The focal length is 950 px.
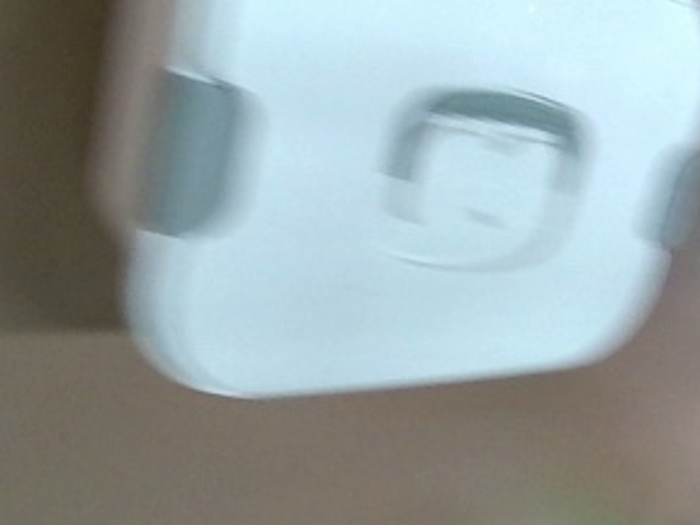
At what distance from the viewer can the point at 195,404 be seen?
0.64 meters

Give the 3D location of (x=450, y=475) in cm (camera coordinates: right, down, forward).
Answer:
(8.8, 18.4, 81.2)

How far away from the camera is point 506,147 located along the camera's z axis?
477 millimetres

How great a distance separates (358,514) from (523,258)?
33.6 centimetres

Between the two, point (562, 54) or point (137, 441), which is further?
point (137, 441)

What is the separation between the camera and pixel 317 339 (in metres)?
0.46

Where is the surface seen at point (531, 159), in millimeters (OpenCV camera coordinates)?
(96, -55, 491)

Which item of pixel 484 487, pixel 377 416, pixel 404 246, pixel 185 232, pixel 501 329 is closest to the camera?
pixel 185 232

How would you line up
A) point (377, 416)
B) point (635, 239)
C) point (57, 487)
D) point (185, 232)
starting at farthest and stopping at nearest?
1. point (377, 416)
2. point (57, 487)
3. point (635, 239)
4. point (185, 232)

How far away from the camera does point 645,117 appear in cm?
52.6

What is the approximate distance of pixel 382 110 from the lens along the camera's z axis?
425 millimetres

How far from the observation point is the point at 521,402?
0.82m

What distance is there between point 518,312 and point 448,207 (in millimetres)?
99

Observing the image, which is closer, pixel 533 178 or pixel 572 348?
pixel 533 178

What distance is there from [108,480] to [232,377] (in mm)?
224

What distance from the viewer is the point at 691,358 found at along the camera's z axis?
0.95m

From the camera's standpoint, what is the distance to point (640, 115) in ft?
1.72

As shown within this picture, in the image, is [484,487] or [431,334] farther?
[484,487]

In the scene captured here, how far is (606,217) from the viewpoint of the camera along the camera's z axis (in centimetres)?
54.6

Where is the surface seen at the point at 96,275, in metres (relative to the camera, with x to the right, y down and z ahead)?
(-0.143, 0.008, 0.565)

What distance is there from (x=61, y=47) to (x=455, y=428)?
0.45 meters

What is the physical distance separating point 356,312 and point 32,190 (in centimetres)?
19.0
